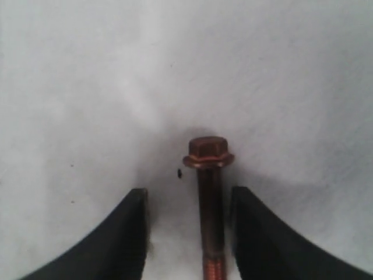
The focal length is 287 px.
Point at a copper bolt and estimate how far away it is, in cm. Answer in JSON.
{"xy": [210, 195], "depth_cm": 11.7}
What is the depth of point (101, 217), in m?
0.128
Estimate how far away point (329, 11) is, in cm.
12.0
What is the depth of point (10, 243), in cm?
13.0
